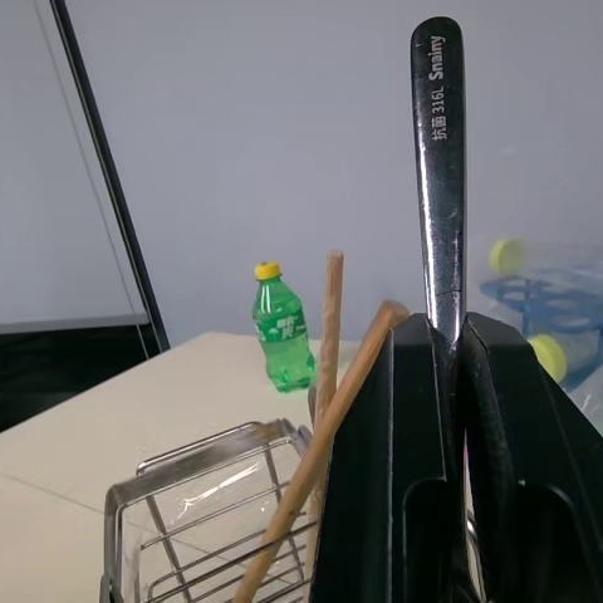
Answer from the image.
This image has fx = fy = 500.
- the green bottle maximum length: 0.16 metres
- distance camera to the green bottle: 0.60 metres
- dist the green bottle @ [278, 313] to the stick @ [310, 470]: 0.43 metres
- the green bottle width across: 0.06 metres
